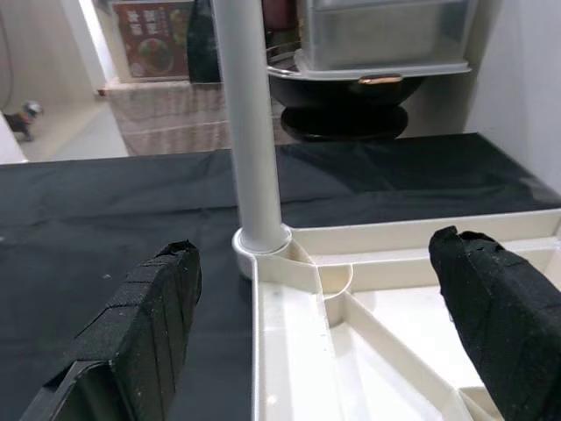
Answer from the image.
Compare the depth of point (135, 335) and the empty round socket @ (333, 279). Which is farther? The empty round socket @ (333, 279).
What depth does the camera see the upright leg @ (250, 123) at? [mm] Approx. 277mm.
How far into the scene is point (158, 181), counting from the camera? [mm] Approx. 516mm.
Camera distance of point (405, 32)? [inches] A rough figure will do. Approx. 23in.
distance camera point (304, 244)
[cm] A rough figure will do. Approx. 34cm.
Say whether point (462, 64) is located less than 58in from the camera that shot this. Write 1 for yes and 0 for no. 1
